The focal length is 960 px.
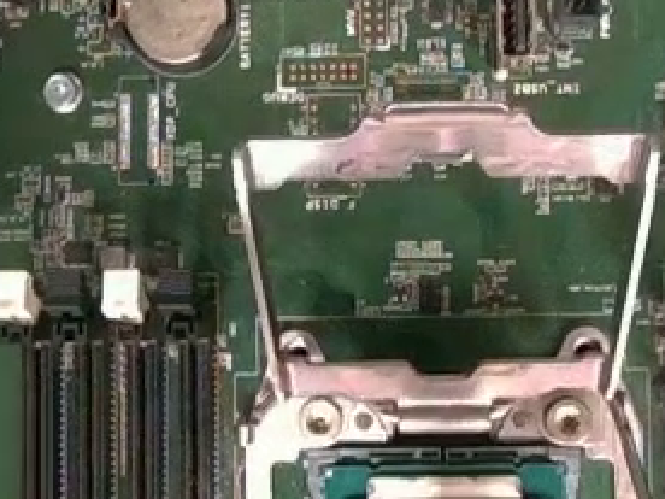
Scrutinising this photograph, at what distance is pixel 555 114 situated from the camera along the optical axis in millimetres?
184

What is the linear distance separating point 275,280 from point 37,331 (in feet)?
0.149

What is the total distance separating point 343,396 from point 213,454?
0.094 feet

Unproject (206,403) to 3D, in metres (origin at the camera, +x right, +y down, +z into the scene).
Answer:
(-0.024, 0.030, 0.187)

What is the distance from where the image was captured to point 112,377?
0.615 feet

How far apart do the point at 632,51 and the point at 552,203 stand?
34 millimetres

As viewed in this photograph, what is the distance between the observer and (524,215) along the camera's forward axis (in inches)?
7.25

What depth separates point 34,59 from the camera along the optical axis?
194mm

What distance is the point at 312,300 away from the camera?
0.614 ft

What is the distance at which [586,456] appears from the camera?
0.590 feet

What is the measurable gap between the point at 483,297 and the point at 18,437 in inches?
3.72

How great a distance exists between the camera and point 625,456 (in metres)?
0.179

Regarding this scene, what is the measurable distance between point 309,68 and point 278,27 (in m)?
0.010

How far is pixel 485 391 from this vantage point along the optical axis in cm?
17.4

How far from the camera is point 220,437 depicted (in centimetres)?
18.7

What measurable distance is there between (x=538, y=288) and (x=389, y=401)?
0.036m

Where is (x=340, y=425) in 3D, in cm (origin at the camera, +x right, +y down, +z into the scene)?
(0.2, 3.3, 18.0)

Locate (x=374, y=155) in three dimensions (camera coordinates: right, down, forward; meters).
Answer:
(0.006, -0.014, 0.141)
